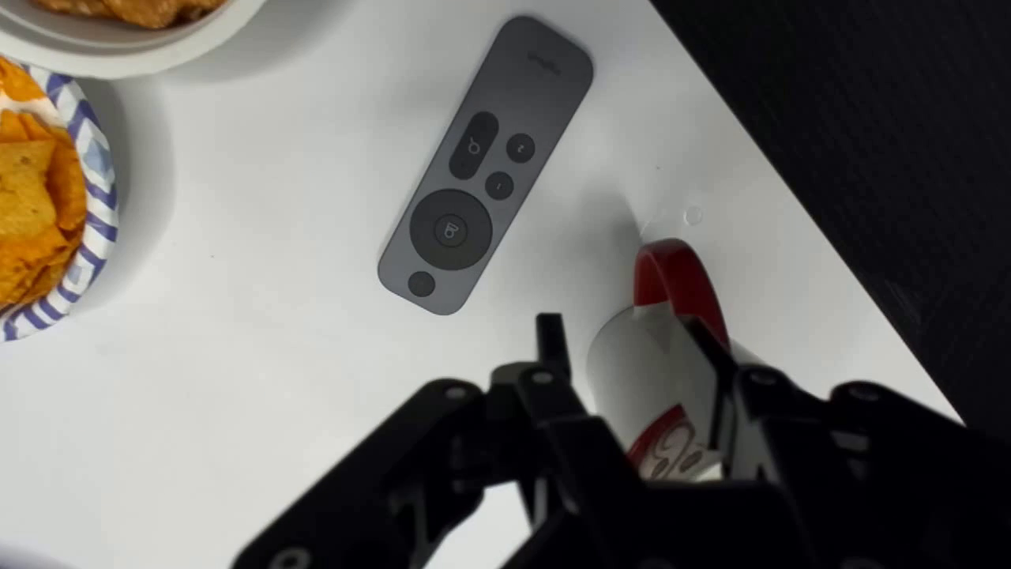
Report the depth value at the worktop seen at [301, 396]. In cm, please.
Roughly 30.8cm from the viewpoint.
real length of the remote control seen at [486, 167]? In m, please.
around 0.145m
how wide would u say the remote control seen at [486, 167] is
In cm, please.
4.8cm or so.
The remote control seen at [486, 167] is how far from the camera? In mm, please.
I'd say 272mm.
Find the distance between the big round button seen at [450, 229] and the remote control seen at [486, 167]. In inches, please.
Straight line: 1.4in.
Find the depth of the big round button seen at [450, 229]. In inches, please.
Maybe 11.0in.
